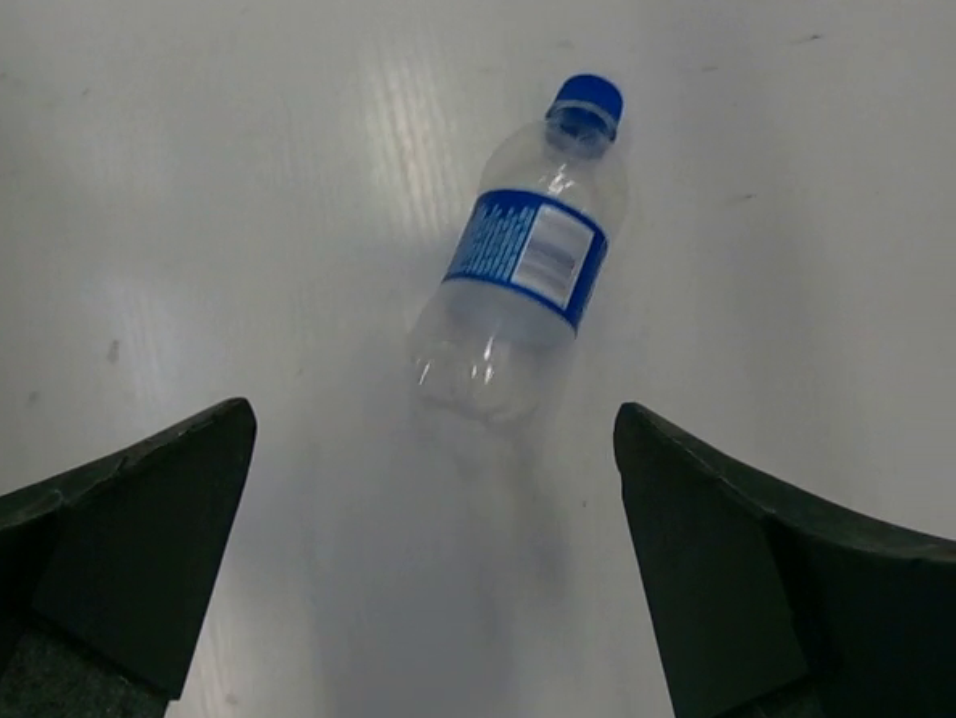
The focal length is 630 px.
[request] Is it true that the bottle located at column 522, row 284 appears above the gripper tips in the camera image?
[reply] yes
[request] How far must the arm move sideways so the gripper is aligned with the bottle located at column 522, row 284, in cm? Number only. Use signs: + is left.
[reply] -2.9
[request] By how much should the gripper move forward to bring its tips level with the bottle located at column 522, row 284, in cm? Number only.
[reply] 7.9
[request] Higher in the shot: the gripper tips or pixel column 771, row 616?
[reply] the gripper tips
